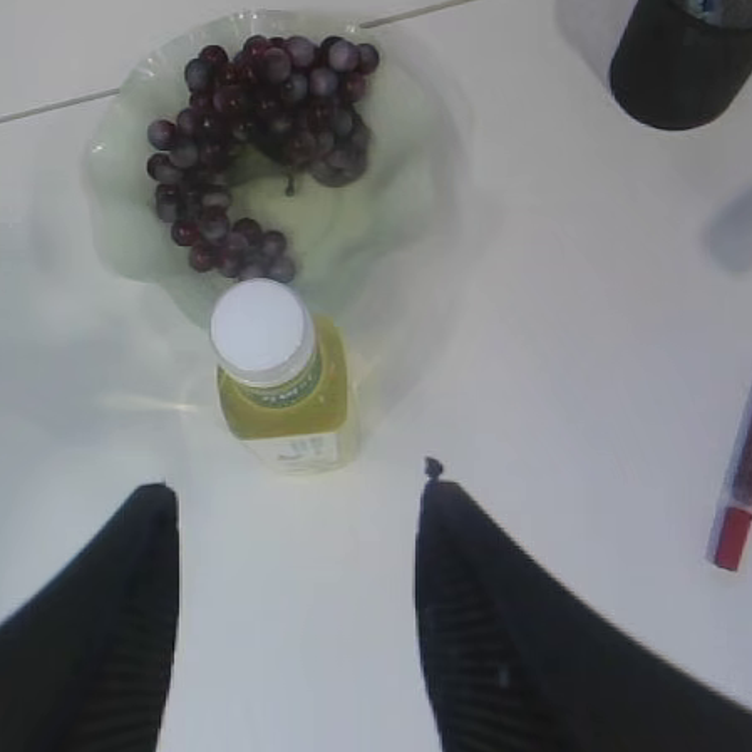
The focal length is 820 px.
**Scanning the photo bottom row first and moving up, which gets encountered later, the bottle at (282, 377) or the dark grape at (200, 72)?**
the dark grape

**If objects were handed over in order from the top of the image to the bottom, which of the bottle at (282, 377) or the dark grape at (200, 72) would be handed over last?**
the bottle

